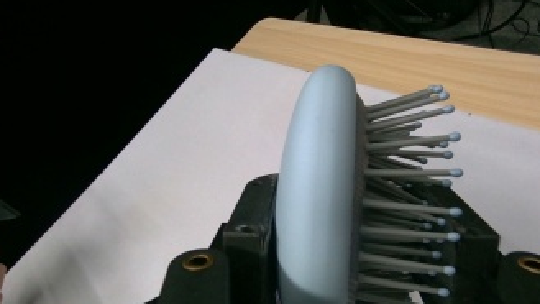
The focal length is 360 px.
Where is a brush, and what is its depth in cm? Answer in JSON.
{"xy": [322, 217], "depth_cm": 7.0}
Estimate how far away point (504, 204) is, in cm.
25.6
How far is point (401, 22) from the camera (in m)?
1.361
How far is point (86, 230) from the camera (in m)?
0.447
